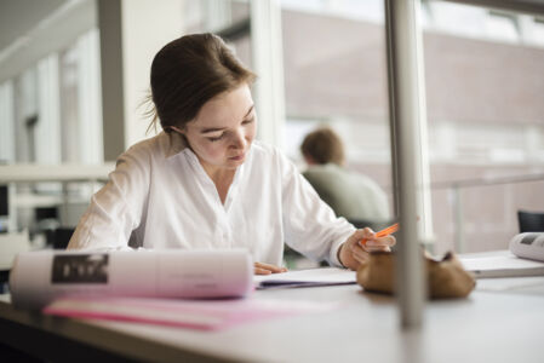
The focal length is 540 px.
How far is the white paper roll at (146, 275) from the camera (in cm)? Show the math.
Edge pixels: (9, 280), (252, 277)
Physical size ≈ 26.2 cm
Size in the image = √((252 − 9)² + (280 − 277)²) = 243 px
Depth = focal length × physical size ÷ size in the image = 540 × 26.2 ÷ 243 = 58.2 cm
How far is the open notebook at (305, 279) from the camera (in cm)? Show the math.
Edge pixels: (254, 281), (356, 275)
Physical size ≈ 15.4 cm
Size in the image = √((356 − 254)² + (281 − 275)²) = 102 px
Depth = focal length × physical size ÷ size in the image = 540 × 15.4 ÷ 102 = 81.5 cm
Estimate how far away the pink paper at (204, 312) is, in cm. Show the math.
Edge pixels: (45, 307), (324, 311)
Physical size ≈ 27.0 cm
Size in the image = √((324 − 45)² + (311 − 307)²) = 279 px
Depth = focal length × physical size ÷ size in the image = 540 × 27.0 ÷ 279 = 52.3 cm
